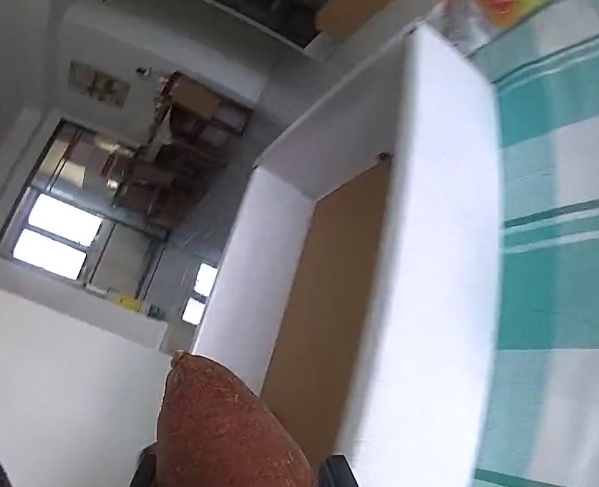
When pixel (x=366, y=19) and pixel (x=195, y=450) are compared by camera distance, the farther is pixel (x=366, y=19).
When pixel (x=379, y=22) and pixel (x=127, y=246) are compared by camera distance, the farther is pixel (x=127, y=246).
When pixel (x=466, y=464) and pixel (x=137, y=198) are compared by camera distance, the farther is pixel (x=137, y=198).
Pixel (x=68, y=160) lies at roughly 5.1 m from the camera.
